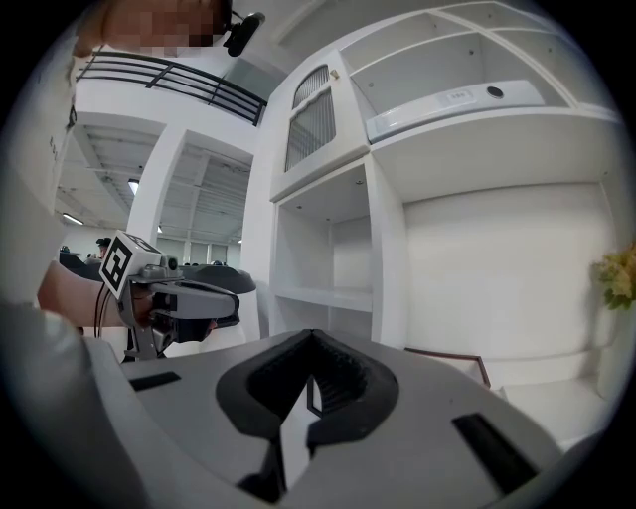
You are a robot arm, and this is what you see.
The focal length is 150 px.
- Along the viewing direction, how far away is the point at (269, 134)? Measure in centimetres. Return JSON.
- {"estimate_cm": 117}
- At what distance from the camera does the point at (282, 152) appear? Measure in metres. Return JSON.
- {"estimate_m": 0.40}
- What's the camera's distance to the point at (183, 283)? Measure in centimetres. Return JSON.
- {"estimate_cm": 16}
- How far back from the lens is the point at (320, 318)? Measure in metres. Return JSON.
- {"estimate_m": 0.49}
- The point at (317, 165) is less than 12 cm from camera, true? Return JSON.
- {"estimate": false}
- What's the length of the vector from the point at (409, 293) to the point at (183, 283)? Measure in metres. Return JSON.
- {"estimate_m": 0.48}
